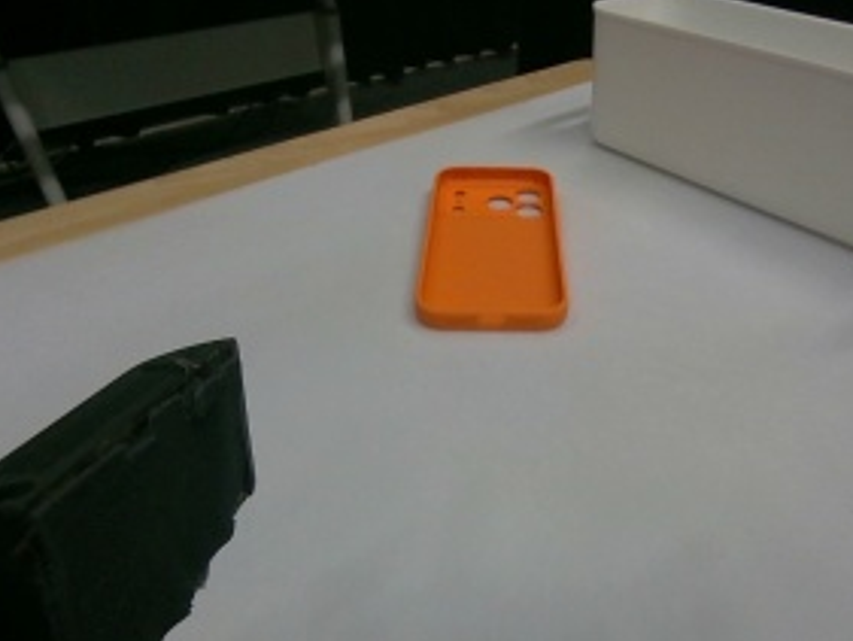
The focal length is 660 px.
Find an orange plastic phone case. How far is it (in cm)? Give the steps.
Pixel: (493, 281)
Opposite edges: (423, 249), (560, 249)
Apparent size = 560 − 423 = 137 px
Physical size ≈ 7.7 cm
Depth = focal length × physical size ÷ apparent size = 660 × 7.7 ÷ 137 = 37.1 cm
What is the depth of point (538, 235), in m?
0.386
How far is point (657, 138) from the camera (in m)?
0.444
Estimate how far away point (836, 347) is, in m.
0.314
